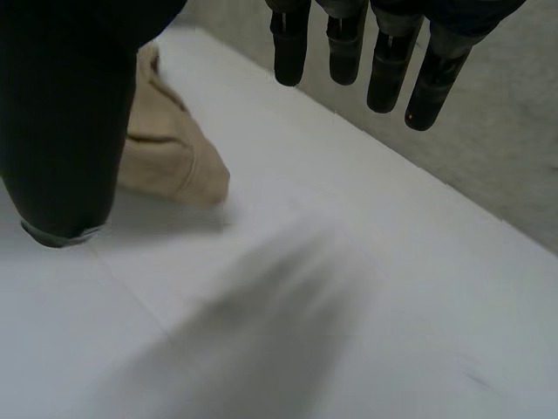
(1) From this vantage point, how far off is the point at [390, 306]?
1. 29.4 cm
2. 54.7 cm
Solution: 1. 29.4 cm
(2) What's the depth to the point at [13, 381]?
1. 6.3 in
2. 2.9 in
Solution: 1. 6.3 in
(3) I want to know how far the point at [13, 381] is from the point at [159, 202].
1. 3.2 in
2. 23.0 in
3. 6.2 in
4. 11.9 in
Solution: 3. 6.2 in
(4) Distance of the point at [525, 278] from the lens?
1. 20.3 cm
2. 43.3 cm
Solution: 2. 43.3 cm
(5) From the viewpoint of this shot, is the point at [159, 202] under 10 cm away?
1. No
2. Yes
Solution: 1. No
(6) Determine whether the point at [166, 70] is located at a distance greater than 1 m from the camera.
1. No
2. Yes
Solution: 1. No
